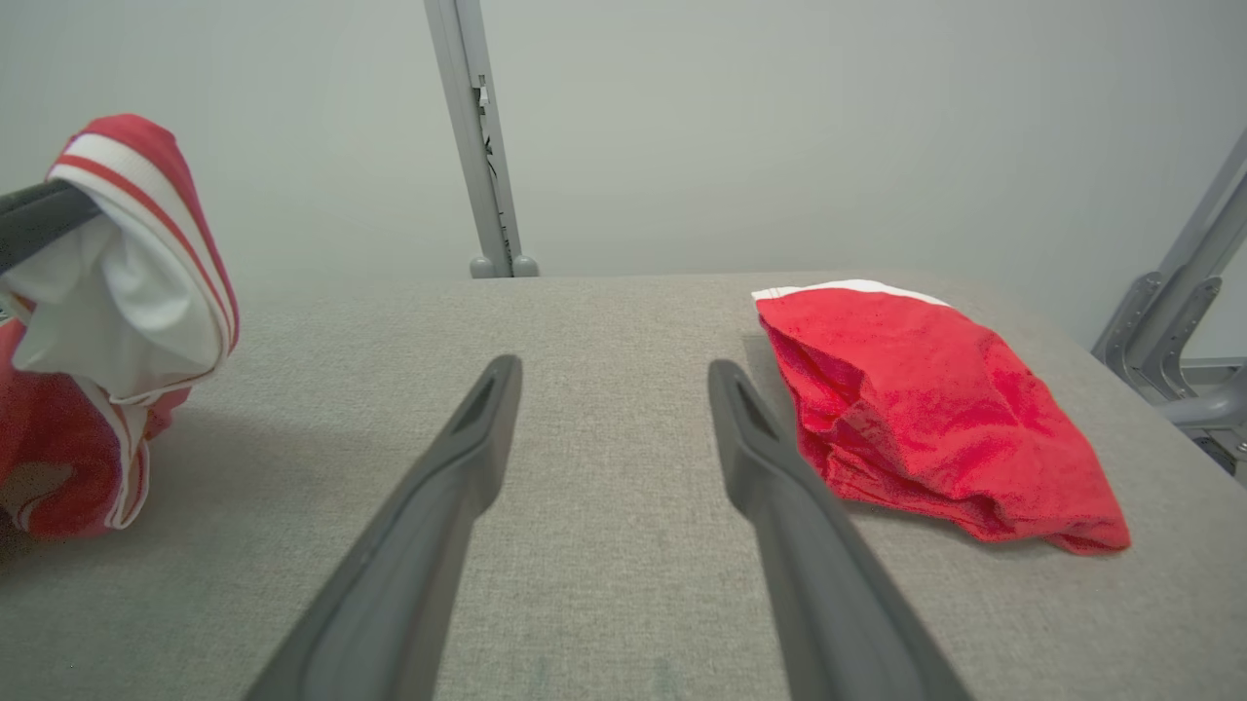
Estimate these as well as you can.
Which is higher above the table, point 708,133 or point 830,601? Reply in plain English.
Point 830,601 is higher.
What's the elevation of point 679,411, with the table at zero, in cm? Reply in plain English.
Its height is 0.0 cm.
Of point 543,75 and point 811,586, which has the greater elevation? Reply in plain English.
Point 811,586 is higher.
